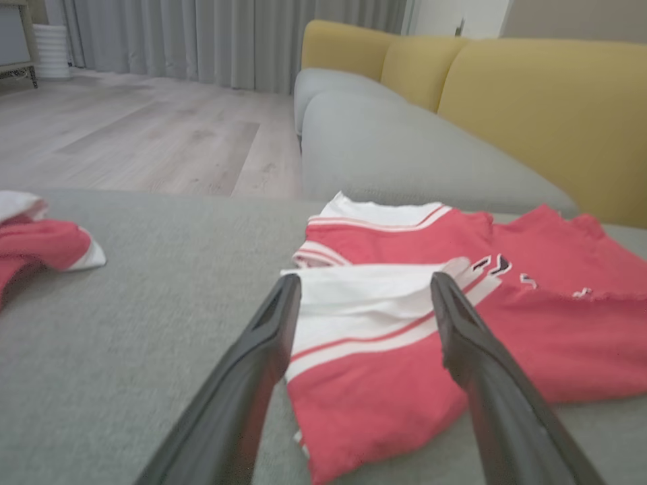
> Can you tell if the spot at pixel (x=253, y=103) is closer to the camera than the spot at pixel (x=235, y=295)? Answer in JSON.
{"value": false}
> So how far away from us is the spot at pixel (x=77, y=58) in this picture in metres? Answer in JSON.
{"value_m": 3.2}
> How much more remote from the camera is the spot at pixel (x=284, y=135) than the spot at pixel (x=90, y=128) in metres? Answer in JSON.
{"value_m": 0.4}
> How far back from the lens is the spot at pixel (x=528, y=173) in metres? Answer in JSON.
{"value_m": 0.7}
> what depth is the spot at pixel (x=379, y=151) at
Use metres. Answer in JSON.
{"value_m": 0.7}
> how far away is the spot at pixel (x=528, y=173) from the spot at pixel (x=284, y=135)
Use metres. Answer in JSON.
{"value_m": 1.6}
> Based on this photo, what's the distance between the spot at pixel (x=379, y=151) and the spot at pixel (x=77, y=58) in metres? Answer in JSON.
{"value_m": 3.7}
